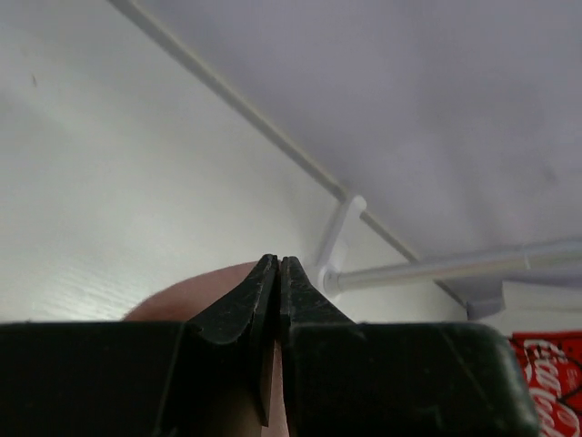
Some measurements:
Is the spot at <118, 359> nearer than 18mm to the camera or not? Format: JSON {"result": false}
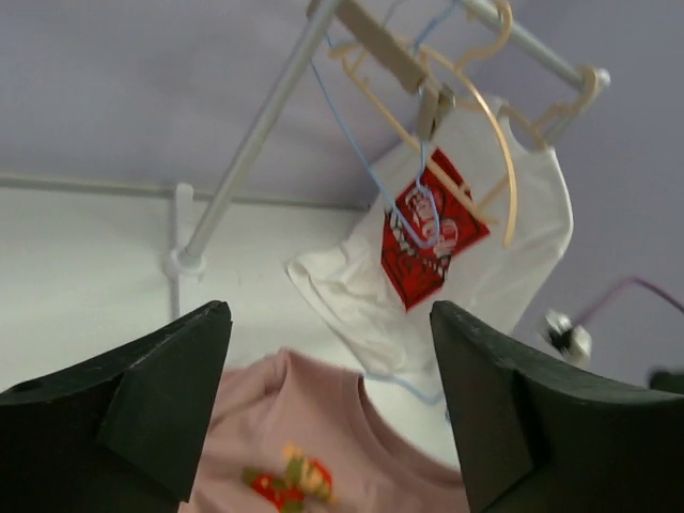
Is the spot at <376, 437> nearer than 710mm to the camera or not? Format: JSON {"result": true}
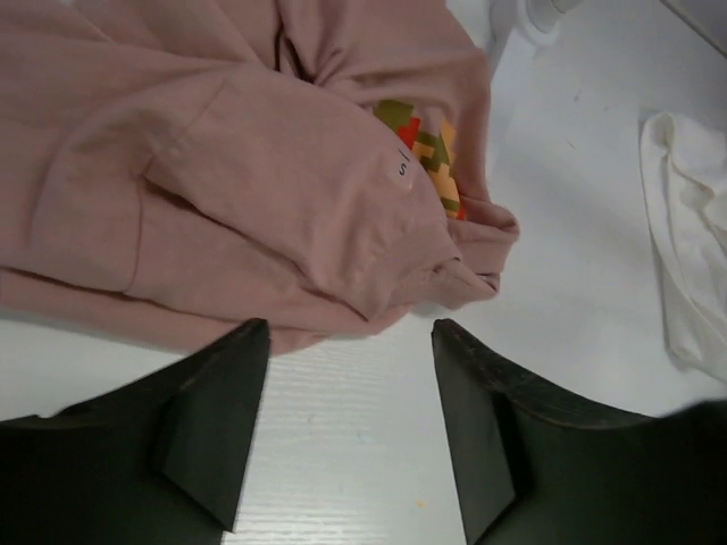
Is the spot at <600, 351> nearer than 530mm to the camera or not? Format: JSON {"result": true}
